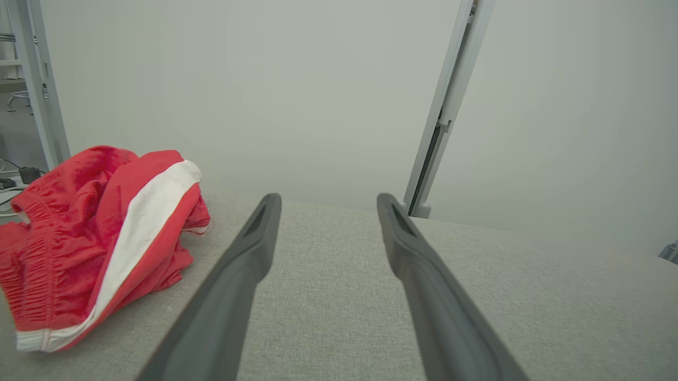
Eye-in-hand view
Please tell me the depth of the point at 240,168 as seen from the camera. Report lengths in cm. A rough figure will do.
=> I'd say 75 centimetres.
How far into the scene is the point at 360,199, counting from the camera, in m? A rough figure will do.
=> Its depth is about 0.80 metres.
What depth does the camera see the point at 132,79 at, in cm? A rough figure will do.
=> That's 65 centimetres.
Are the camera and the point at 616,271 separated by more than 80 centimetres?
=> No
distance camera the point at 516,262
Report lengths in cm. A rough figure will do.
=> Roughly 38 centimetres from the viewpoint.
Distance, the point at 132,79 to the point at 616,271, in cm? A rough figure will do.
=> approx 110 centimetres
